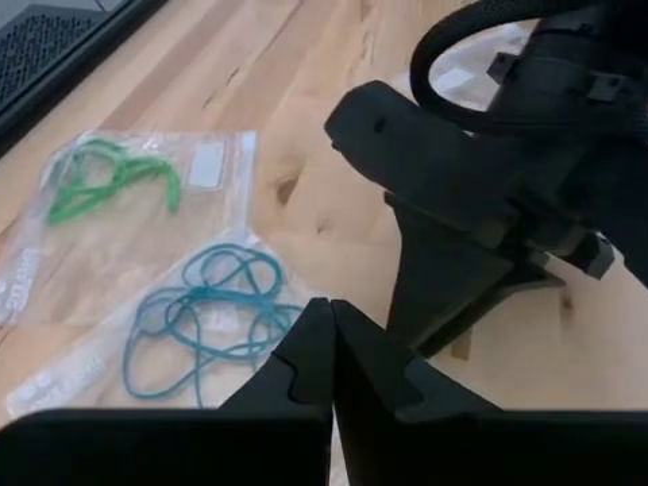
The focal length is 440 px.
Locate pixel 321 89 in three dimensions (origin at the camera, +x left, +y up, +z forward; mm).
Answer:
(3, 133, 381)

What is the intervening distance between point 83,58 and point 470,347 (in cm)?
40.2

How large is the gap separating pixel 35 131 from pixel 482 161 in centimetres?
34.8

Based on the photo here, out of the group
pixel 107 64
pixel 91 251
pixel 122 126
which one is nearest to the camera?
pixel 91 251

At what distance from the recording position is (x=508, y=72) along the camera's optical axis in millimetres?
193

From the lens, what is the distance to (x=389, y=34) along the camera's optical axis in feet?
1.44

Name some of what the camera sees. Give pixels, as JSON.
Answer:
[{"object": "teal rubber bands", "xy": [209, 324]}]

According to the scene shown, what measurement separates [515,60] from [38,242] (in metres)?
0.29

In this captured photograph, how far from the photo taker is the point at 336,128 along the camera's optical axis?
17.3 cm

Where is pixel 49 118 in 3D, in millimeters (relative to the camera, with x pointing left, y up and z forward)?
(231, 105, 351)

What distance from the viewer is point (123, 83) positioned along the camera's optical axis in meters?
0.38

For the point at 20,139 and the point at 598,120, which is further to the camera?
the point at 20,139

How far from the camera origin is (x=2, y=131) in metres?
0.32

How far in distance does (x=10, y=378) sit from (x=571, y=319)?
0.31 m

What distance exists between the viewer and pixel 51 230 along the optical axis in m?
0.28

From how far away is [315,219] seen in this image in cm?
29.5

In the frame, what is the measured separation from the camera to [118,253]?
27.1 centimetres

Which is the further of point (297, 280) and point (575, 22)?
point (297, 280)
